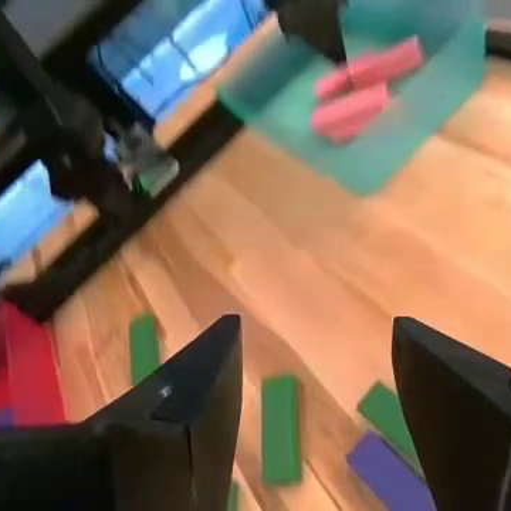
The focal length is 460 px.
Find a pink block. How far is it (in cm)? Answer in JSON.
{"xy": [365, 101], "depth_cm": 45.2}
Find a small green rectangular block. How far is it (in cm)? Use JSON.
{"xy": [381, 405], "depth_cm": 29.9}
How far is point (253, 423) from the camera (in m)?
0.354
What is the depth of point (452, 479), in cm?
7.9
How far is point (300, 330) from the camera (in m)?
0.380
